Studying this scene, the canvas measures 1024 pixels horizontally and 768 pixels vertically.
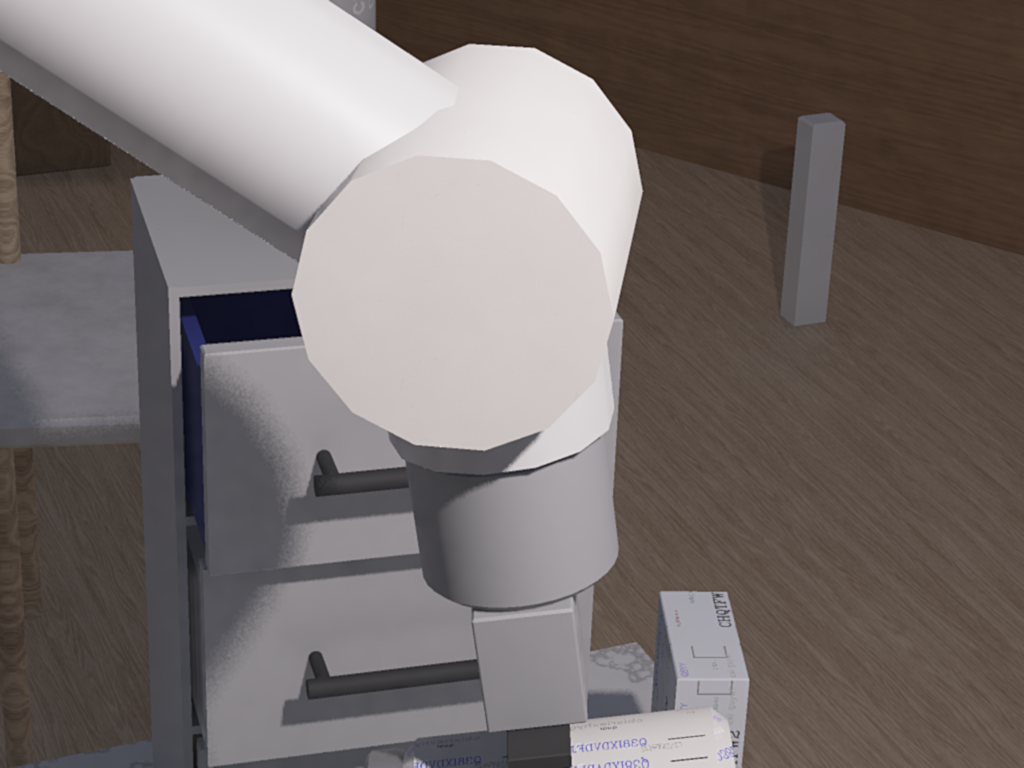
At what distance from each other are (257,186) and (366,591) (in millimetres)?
530

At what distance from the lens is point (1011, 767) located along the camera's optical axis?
2.641m

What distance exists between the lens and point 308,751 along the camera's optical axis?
1319 millimetres

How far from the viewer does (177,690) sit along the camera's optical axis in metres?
1.349

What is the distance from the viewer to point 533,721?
85.9cm

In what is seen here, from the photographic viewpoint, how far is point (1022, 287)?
3834 mm

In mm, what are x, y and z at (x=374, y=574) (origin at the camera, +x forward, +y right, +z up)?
(1280, -73, -102)

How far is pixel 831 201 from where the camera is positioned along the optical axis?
358.8 centimetres

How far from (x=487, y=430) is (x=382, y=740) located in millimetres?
570

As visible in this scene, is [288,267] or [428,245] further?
[288,267]

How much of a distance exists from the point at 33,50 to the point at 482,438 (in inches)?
7.58

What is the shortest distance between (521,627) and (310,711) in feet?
1.597

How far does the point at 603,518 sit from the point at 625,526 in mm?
2252

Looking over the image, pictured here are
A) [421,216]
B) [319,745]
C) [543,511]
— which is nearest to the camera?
[421,216]

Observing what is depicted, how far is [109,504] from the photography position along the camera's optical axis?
10.172 feet

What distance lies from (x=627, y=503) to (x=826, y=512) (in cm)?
26.1

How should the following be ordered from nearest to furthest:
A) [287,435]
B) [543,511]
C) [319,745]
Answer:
1. [543,511]
2. [287,435]
3. [319,745]

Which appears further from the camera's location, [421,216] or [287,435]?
[287,435]

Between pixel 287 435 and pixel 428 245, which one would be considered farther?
pixel 287 435

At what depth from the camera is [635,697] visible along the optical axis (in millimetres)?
1635

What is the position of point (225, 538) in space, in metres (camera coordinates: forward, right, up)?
(1.219, -0.146, -0.079)

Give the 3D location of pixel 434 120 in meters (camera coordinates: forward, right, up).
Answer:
(0.781, -0.025, 0.086)

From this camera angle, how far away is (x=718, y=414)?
339.2cm
